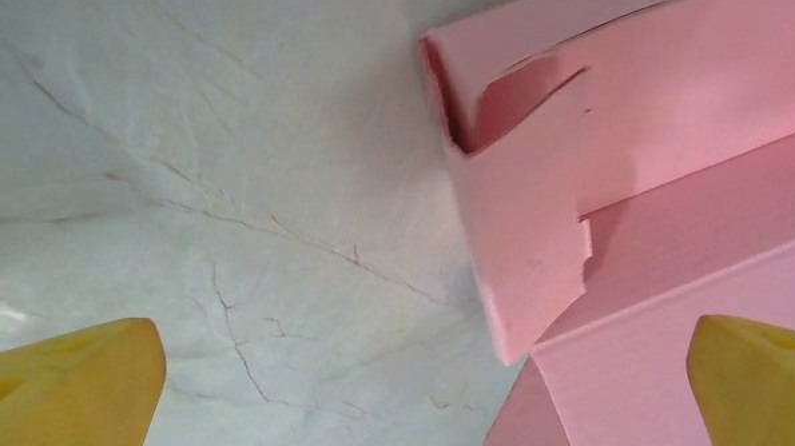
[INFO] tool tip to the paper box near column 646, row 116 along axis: 0.09 m
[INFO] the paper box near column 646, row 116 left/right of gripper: right
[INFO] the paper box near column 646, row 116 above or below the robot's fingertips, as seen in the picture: above
